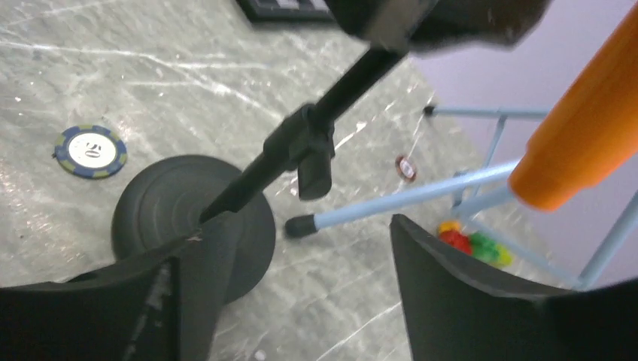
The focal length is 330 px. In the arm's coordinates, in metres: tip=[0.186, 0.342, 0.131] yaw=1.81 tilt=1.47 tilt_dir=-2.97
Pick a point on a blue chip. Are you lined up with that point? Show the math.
Blue chip: pixel (89, 151)
Going straight down, the gripper lands at: (218, 282)
Offset right in the picture ≈ -0.105 m
Offset up in the picture ≈ 0.068 m
Picture right, in the arm's axes = (cos(yaw), sin(yaw)) = (cos(1.81), sin(1.81)) = (-0.237, 0.972)
Picture up, in the arm's axes = (-sin(yaw), cos(yaw)) = (-0.972, -0.237)
Move = offset right × picture right + offset up × picture up = -0.105 × (-0.237, 0.972) + 0.068 × (-0.972, -0.237) = (-0.041, -0.118) m
Goal = tip + move = (0.186, 0.342) + (-0.041, -0.118) = (0.145, 0.224) m
Length of the move = √((-0.041)² + (-0.118)²) = 0.125 m
Lined up (within 0.02 m)? 0.125 ≥ 0.02, so no
